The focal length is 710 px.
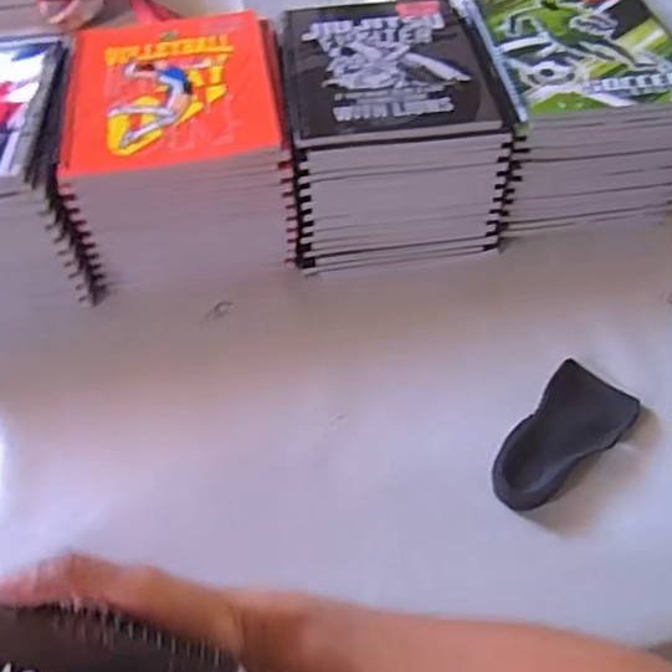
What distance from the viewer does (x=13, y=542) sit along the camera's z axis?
1.454 ft

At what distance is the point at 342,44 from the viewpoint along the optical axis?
58.3 cm

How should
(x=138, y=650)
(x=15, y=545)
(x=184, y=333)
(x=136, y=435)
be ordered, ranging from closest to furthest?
(x=138, y=650), (x=15, y=545), (x=136, y=435), (x=184, y=333)

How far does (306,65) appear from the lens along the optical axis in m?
0.565

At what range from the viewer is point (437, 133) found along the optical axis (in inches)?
20.00

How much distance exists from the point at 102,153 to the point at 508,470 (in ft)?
1.134

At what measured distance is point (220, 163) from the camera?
0.507m

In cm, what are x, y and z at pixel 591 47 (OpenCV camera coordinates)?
(21.0, -23.5, 55.5)

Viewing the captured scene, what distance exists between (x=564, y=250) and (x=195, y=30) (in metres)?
0.354

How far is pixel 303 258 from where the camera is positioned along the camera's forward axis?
57.4 cm

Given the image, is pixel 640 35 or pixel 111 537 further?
pixel 640 35

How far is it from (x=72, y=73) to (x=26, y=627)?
0.418 m

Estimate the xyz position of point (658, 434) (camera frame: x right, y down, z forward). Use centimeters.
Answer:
(21.7, 6.5, 44.9)

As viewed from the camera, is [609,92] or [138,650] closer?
[138,650]

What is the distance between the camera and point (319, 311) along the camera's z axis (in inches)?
21.75

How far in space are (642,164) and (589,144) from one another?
0.177 feet

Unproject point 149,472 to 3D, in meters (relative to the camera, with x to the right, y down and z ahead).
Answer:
(-0.118, 0.089, 0.480)

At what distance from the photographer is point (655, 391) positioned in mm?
469

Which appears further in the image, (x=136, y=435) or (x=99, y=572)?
(x=136, y=435)

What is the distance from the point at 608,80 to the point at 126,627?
489mm

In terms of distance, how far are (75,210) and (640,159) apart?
42.5 centimetres

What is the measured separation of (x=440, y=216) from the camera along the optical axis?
0.550 metres

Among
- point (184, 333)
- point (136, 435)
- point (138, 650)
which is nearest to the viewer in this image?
point (138, 650)
